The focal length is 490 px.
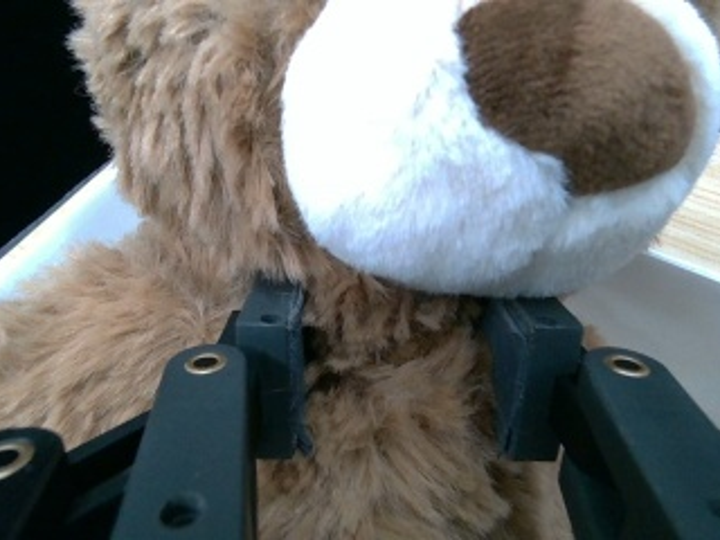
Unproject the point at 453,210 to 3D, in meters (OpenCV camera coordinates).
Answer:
(0.014, -0.009, 0.072)

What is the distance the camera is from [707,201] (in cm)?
30.0

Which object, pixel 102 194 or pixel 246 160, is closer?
pixel 246 160

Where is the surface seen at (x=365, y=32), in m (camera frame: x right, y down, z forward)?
(0.001, -0.033, 0.069)

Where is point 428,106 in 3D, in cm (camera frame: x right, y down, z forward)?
(0.9, -2.3, 6.8)

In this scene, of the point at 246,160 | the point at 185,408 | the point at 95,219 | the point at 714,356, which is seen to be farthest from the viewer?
the point at 95,219

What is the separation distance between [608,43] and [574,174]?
0.02 metres

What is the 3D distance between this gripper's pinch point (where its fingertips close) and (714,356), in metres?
0.10

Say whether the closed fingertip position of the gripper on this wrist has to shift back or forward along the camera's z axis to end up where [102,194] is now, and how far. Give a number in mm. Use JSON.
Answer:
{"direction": "forward", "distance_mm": 95}

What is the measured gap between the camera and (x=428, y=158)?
0.07 m

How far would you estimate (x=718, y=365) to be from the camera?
138 millimetres

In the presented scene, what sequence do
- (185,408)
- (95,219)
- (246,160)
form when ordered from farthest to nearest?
(95,219) → (246,160) → (185,408)

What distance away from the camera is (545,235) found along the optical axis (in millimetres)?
74

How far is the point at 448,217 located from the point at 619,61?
0.099 ft

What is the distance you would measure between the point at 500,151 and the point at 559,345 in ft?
0.10

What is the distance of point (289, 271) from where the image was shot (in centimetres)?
8.8

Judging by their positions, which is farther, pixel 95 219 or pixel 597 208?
pixel 95 219

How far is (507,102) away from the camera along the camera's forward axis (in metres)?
0.07

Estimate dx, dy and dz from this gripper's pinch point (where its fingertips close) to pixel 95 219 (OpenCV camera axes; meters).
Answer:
(-0.119, -0.028, 0.093)

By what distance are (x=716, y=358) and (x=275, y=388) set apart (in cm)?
12.8

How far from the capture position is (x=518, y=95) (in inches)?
2.61

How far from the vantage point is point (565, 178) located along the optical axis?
0.227 ft

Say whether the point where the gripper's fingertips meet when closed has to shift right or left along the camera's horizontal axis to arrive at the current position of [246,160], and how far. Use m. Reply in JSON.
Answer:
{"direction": "left", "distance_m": 0.026}

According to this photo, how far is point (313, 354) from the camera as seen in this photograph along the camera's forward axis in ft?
0.30

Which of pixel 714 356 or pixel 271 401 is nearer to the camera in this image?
pixel 271 401

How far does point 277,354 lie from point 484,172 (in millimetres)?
41
